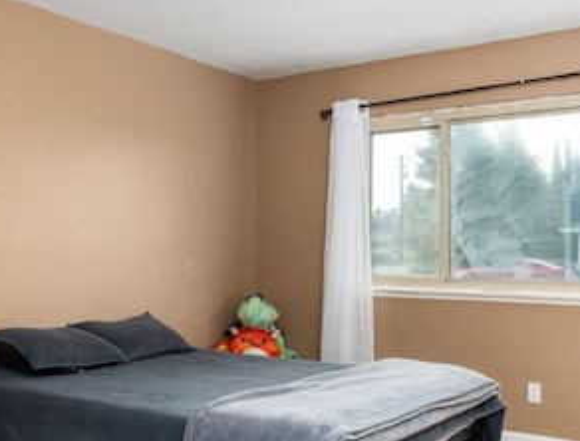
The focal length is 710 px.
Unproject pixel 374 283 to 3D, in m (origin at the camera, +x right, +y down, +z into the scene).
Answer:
(0.59, 0.45, 4.93)

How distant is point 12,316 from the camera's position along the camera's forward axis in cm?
371

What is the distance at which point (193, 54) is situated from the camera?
4.87 metres

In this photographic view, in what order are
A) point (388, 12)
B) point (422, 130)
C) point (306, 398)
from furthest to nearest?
point (422, 130)
point (388, 12)
point (306, 398)

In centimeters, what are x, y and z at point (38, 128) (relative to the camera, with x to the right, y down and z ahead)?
(-136, -49, 392)

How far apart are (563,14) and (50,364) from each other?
324 cm

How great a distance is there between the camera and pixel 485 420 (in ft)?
10.9

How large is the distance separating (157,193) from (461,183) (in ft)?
6.53

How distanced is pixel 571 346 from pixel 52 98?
3.26 m

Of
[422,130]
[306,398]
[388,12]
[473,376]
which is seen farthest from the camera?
[422,130]

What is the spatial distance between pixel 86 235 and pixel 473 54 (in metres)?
2.62

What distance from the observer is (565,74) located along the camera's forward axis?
4213 mm

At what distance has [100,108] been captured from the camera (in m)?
4.28

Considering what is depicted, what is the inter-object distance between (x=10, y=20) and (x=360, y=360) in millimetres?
2865

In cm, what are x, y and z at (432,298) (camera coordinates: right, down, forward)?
(93, 52, 457)

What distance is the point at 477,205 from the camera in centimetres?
462

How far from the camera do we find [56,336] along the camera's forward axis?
3.50m

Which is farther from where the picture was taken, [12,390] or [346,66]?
[346,66]

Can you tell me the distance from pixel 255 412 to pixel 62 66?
2.53m

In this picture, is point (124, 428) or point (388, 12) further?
point (388, 12)

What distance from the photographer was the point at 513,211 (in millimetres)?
4491

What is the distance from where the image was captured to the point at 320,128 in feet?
17.0

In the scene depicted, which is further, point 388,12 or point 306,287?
point 306,287
